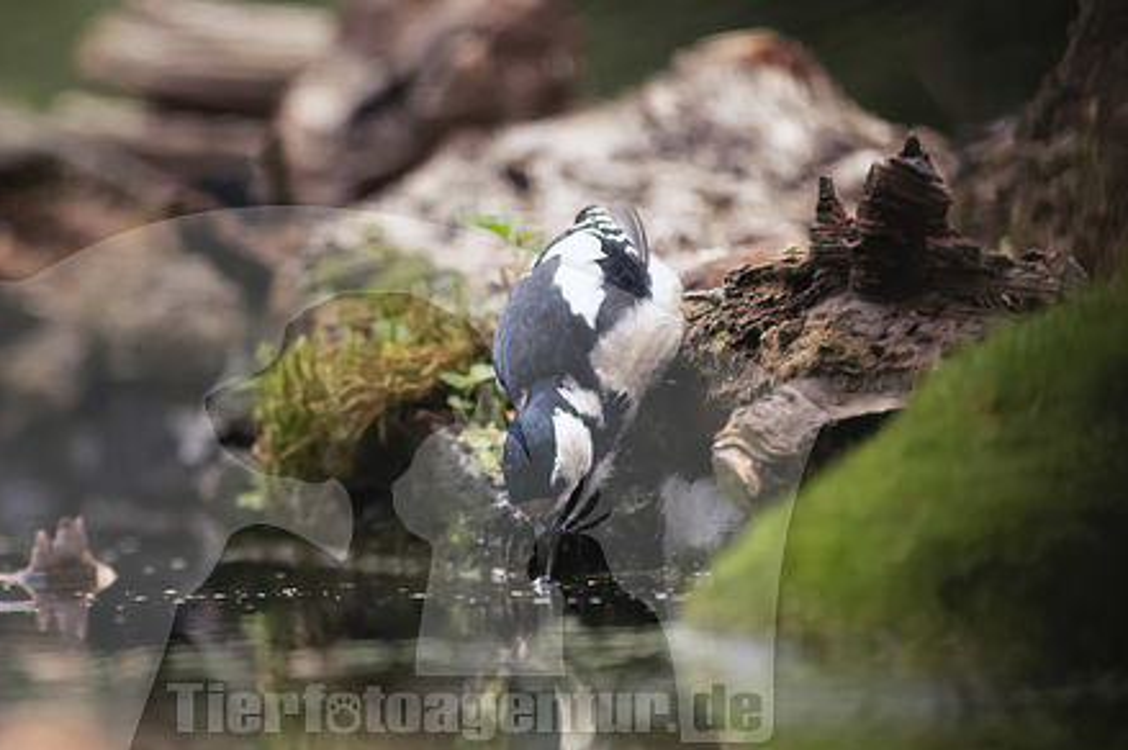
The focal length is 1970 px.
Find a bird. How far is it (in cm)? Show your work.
Position in the image: (581, 363)
Endpoints: (551, 553), (620, 206)
Size in the image = √((620 - 551)² + (553 - 206)²) = 354 px
True size ≈ 16.0 cm
Distance from the camera = focal length × true size / size in the image = 1970 × 16.0 / 354 = 89.0 cm
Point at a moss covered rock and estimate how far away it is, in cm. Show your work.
Position in the image: (967, 517)
Endpoints: (731, 630), (1126, 399)
Size in the image = √((1126 - 731)² + (630 - 399)²) = 458 px
True size ≈ 17.7 cm
Distance from the camera = focal length × true size / size in the image = 1970 × 17.7 / 458 = 76.1 cm
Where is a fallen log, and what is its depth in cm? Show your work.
Position in the image: (849, 322)
Endpoints: (715, 440), (967, 240)
Size in the image = √((967 - 715)² + (440 - 240)²) = 322 px
True size ≈ 14.4 cm
Distance from the camera = focal length × true size / size in the image = 1970 × 14.4 / 322 = 88.1 cm
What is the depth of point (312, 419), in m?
1.076
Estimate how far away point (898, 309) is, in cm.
87.9
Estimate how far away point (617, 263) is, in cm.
89.6
